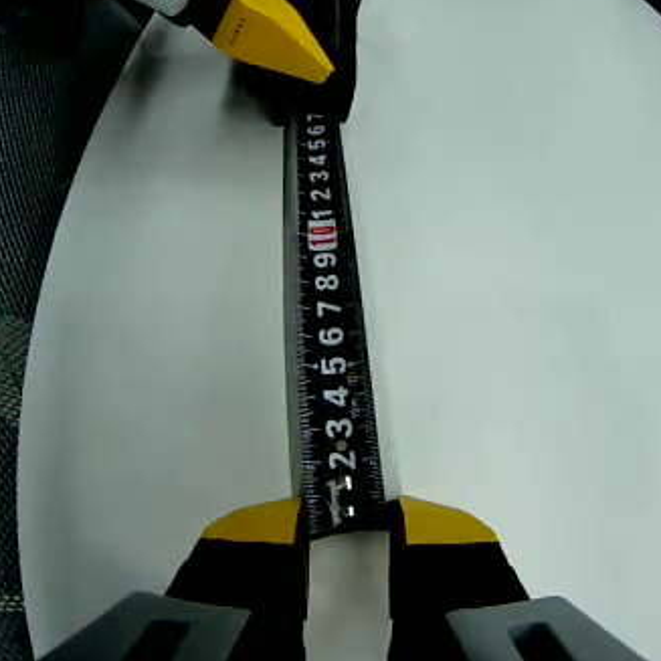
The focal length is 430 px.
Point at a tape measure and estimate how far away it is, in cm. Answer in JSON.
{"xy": [342, 490], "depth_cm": 10.8}
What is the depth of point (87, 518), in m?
0.119
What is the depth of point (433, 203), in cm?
17.5
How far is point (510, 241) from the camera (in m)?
0.167
